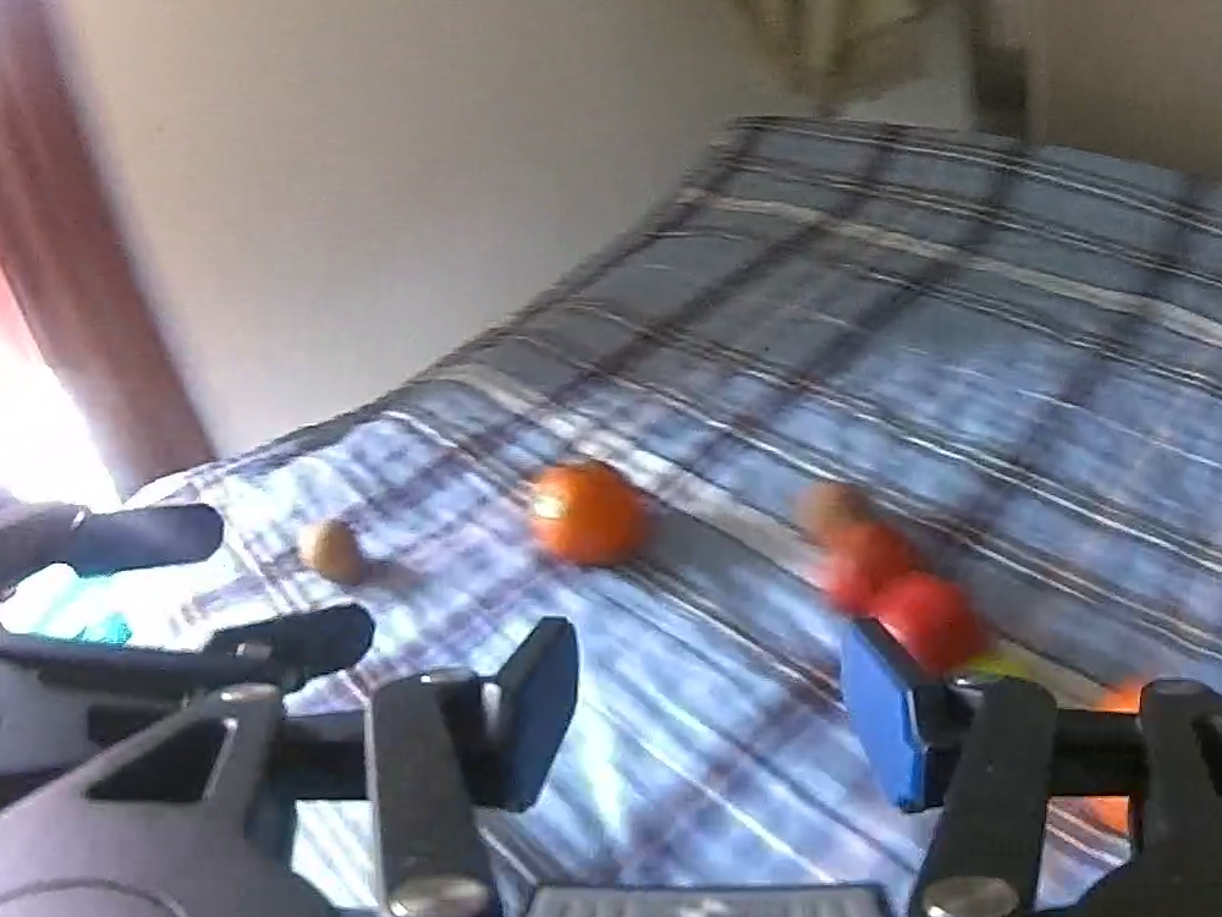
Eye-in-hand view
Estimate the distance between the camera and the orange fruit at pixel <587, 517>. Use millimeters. ~301 millimeters.
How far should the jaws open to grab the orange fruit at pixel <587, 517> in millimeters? ~39 millimeters.
